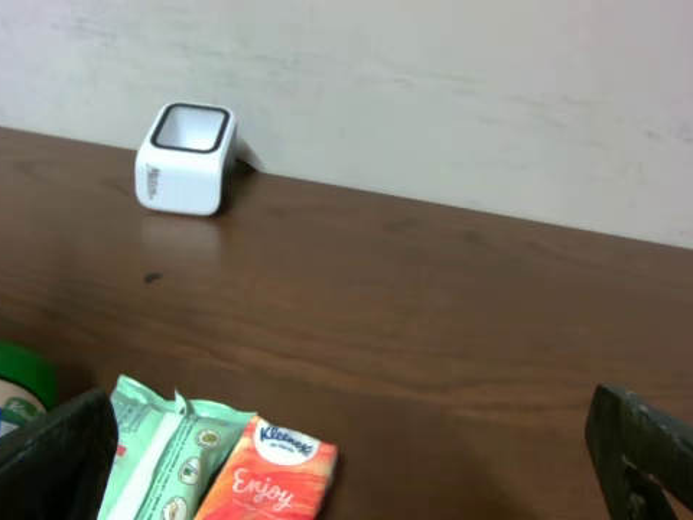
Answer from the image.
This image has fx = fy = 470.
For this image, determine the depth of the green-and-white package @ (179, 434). Approx. 23cm.
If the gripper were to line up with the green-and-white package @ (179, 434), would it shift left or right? Left.
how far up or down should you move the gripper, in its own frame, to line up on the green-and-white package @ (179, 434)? Down by 11cm.
